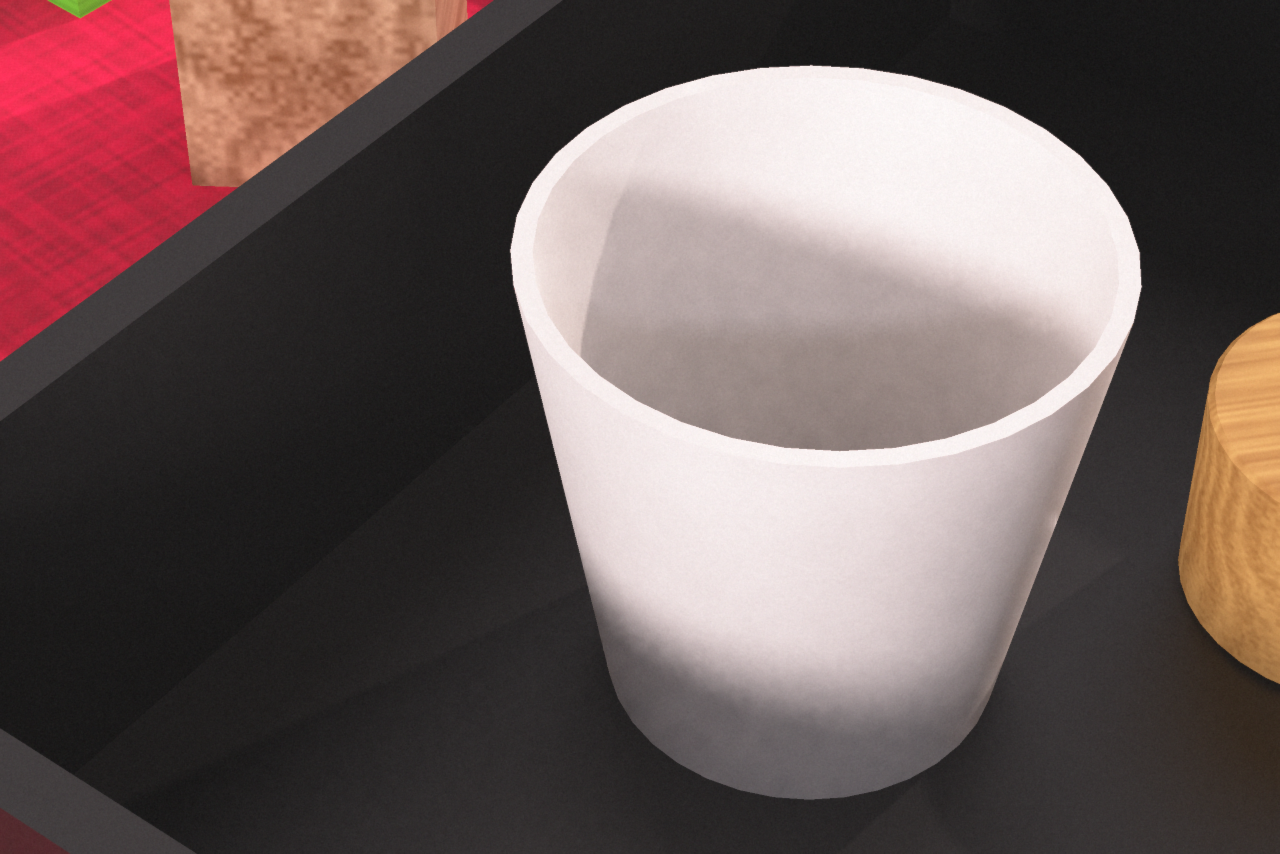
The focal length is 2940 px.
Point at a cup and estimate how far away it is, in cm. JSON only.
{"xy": [817, 334], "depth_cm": 45.6}
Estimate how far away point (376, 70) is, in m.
0.526
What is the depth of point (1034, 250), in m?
0.427
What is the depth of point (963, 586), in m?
0.400
